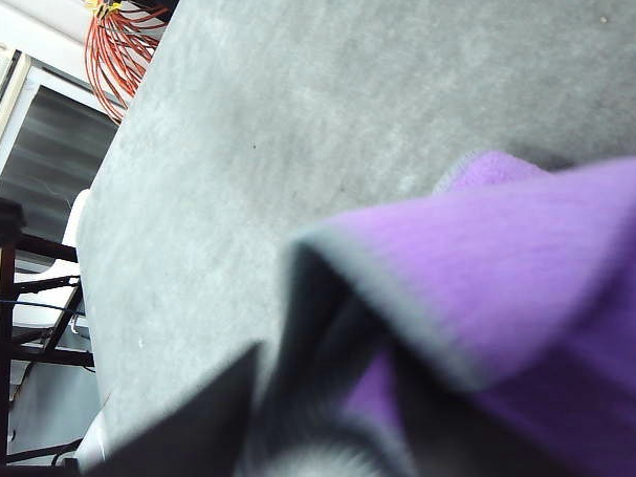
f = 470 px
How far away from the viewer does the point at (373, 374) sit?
approx. 15 cm
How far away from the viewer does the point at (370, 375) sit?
approx. 15 cm
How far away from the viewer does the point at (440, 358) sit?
approx. 10 cm
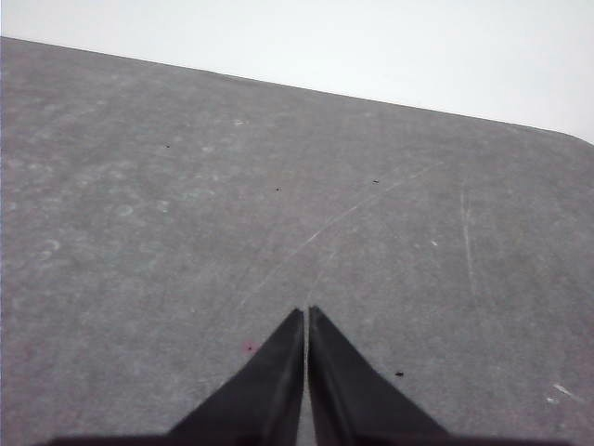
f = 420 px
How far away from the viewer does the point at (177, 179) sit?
approx. 39 cm
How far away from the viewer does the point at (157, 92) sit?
approx. 57 cm
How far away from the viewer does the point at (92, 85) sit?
approx. 56 cm
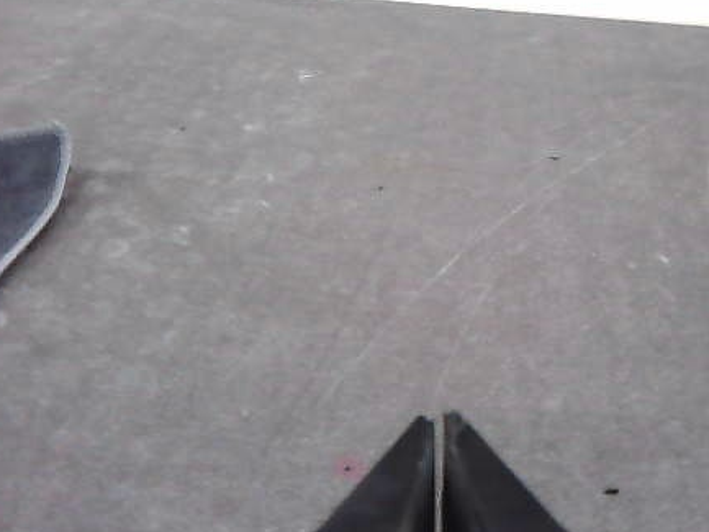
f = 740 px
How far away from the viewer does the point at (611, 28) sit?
approx. 65 cm
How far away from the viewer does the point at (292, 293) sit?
approx. 33 cm
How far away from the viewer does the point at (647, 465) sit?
approx. 25 cm
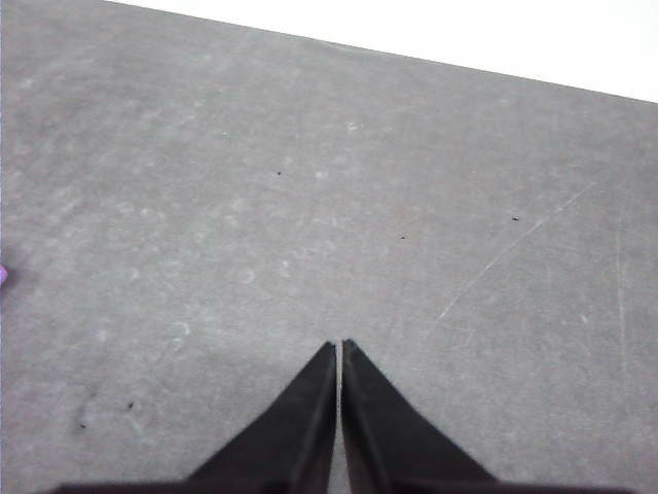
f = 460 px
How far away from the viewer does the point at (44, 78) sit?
approx. 50 cm
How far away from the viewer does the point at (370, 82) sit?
approx. 58 cm
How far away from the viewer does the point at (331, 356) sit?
approx. 11 cm
